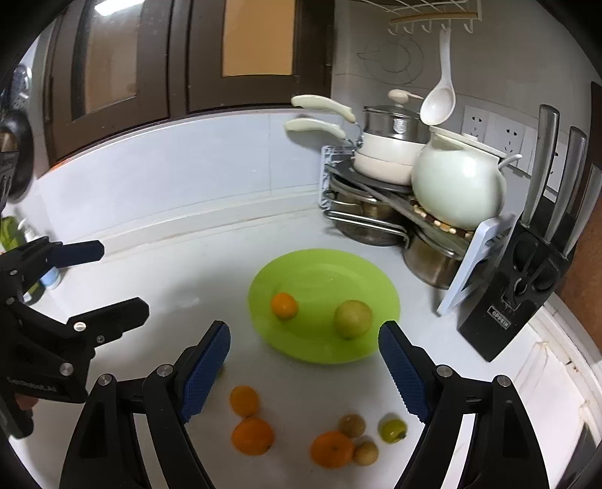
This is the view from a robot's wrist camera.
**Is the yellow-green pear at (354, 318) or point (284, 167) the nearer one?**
the yellow-green pear at (354, 318)

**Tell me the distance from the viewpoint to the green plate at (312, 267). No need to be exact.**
398 mm

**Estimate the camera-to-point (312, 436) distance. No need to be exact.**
190 mm

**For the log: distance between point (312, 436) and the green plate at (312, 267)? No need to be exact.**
269 mm

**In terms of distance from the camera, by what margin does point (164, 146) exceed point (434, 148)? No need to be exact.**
114 mm

